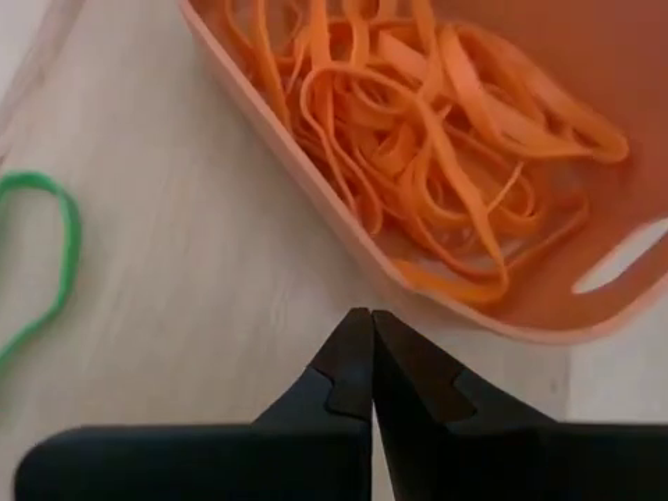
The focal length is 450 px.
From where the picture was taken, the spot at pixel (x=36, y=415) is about 11.8 centimeters away.
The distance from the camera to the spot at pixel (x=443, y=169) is 12.8 centimeters.
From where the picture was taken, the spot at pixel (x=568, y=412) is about 14.0 centimeters away.
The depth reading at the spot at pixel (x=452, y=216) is 13.0 centimeters.
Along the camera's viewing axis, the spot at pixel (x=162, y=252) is 13.5 centimeters out.
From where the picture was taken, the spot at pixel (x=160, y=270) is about 13.4 centimeters away.
